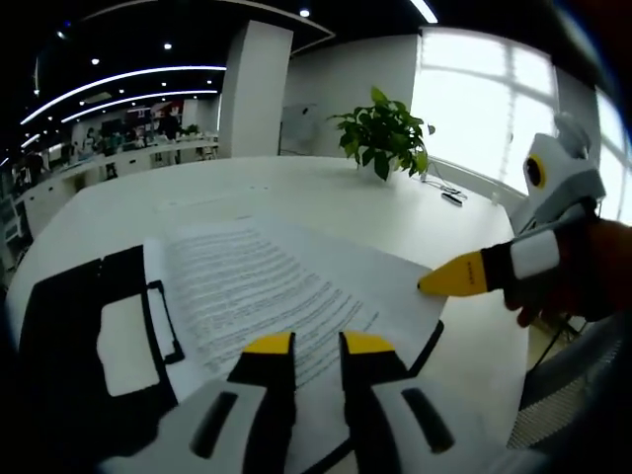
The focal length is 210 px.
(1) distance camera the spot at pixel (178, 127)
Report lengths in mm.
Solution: 3114 millimeters
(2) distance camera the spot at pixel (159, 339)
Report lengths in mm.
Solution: 112 millimeters
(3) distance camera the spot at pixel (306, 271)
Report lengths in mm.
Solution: 219 millimeters
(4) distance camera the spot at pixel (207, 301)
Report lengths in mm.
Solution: 157 millimeters
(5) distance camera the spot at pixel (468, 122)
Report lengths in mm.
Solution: 1501 millimeters
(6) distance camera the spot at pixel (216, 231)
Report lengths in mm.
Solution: 264 millimeters
